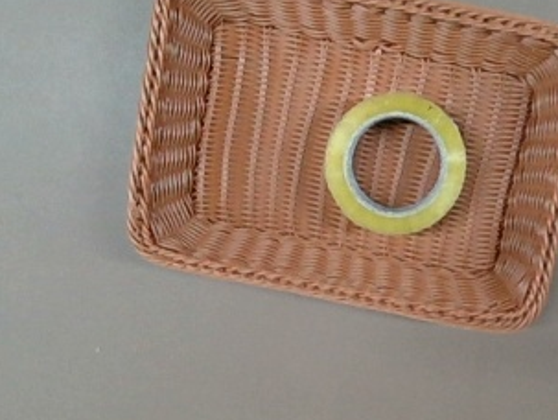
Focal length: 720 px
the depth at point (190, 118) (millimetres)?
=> about 629 millimetres
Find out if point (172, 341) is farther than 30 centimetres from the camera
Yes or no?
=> yes
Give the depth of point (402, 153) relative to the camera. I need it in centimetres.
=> about 61.9 centimetres
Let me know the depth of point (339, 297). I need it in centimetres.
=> about 59.2 centimetres
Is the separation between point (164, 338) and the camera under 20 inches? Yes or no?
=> no
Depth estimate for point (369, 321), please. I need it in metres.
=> about 0.633 metres
